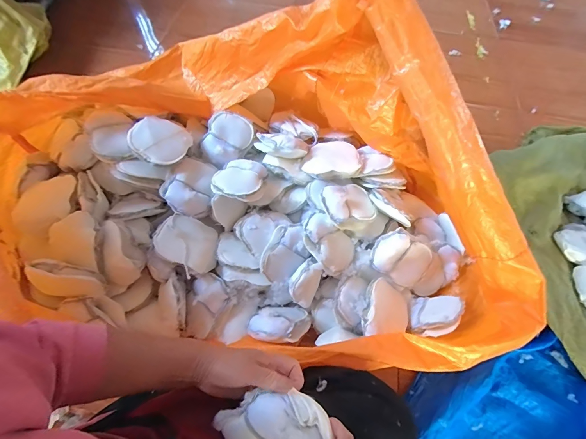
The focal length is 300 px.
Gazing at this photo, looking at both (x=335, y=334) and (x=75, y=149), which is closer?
(x=335, y=334)

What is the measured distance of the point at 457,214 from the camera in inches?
28.07

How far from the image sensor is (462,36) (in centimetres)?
160.4

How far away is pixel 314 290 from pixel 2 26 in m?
1.540

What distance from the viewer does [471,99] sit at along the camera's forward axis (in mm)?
1409

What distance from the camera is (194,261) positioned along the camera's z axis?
0.832 meters

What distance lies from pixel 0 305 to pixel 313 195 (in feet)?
2.371

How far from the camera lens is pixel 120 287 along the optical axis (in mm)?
791

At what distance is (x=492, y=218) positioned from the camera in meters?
0.635

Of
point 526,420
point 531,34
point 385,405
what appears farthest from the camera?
point 531,34

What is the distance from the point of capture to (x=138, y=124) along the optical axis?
81.7 cm

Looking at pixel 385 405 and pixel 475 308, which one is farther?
pixel 475 308

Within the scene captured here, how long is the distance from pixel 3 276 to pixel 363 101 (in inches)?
33.82

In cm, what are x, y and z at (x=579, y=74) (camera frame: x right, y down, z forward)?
(143.3, -72.6, 147.7)

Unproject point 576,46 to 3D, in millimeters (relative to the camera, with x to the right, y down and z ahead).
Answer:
(1547, -947, 1614)

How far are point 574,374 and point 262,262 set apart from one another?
37.18 inches

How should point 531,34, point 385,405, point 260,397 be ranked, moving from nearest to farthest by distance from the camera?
point 260,397, point 385,405, point 531,34

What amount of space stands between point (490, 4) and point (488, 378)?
2072mm

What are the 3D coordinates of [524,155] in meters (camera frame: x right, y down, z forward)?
(0.869, -0.239, 1.112)

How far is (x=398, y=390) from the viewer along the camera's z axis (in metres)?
0.814

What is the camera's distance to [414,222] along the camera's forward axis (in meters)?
0.953

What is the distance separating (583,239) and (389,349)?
0.861 m
